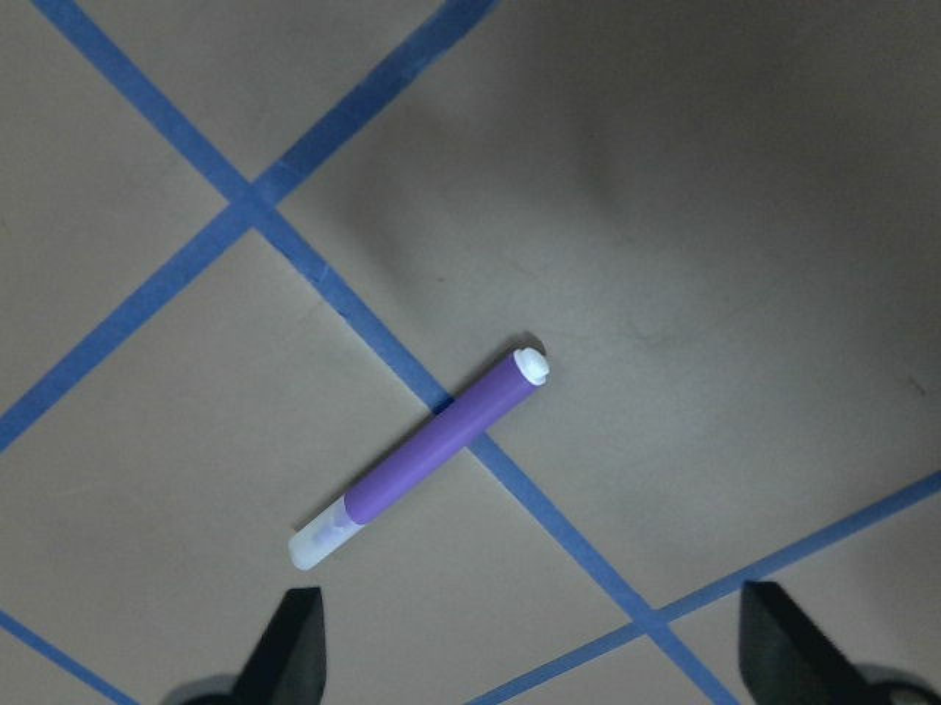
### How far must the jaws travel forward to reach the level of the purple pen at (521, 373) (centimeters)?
Around 6.6 cm

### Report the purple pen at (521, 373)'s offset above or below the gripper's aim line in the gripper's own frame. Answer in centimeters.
4.5 cm up

